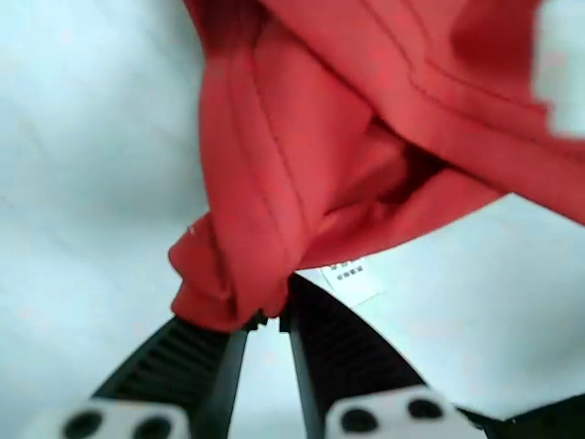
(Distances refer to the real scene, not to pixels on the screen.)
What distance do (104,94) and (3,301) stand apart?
0.335ft

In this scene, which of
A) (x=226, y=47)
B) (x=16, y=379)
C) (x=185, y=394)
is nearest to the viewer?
(x=185, y=394)

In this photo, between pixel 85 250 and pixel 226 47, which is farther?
pixel 85 250

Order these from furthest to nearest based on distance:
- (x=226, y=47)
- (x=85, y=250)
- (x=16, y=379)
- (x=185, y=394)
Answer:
(x=16, y=379), (x=85, y=250), (x=226, y=47), (x=185, y=394)

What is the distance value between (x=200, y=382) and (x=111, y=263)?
91 mm

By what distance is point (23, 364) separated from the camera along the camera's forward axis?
18.9 centimetres

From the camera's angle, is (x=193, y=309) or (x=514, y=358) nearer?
(x=193, y=309)

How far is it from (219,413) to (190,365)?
0.012 m

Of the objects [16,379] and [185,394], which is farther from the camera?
[16,379]

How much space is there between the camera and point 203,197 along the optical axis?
0.146m

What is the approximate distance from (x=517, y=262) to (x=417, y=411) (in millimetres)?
123

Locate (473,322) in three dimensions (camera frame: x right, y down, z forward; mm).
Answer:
(85, 48, 194)

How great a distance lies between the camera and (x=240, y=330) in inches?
4.36

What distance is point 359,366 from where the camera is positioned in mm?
91

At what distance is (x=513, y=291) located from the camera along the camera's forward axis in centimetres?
18.4

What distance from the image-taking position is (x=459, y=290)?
18.2 cm

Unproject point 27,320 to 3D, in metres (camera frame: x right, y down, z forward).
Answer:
(-0.111, 0.042, 0.174)

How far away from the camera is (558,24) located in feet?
0.392

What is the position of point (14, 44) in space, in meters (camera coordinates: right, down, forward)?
(-0.078, -0.049, 0.115)

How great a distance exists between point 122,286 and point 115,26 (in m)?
0.098

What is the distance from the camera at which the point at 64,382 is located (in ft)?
0.650

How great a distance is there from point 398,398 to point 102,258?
12.4cm

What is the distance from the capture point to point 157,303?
0.568 ft
